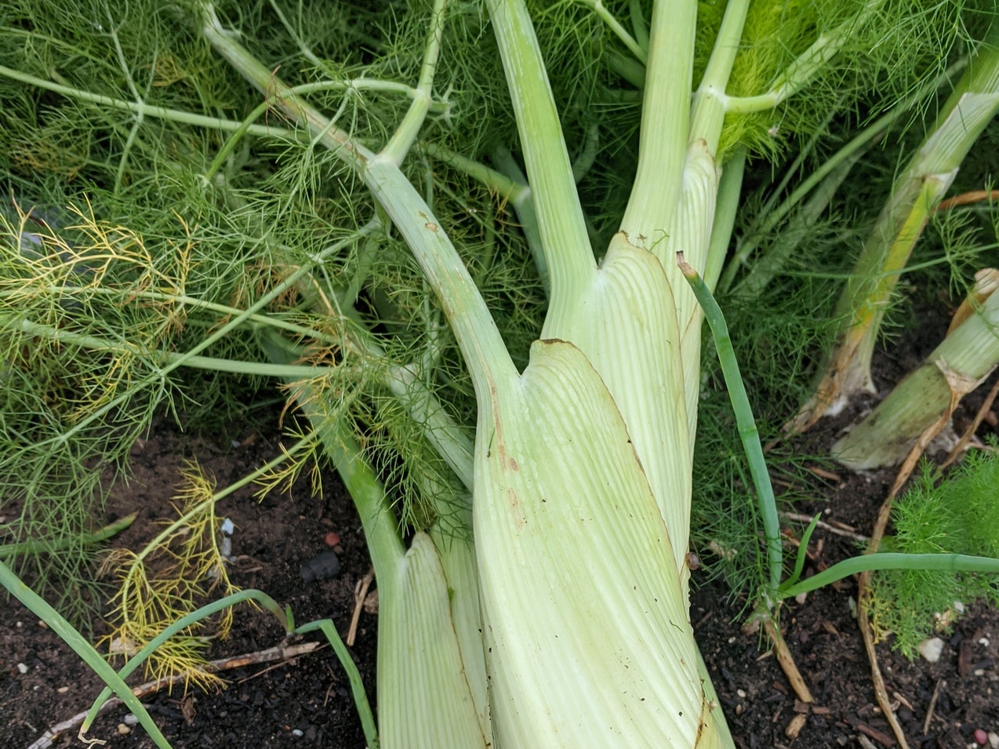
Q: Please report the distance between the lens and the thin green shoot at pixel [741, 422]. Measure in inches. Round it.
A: 12 in
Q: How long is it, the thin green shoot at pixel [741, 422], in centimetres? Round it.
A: 9 cm
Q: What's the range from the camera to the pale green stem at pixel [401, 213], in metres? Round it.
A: 0.31 m
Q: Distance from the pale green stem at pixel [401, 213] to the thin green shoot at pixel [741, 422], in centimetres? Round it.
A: 10 cm
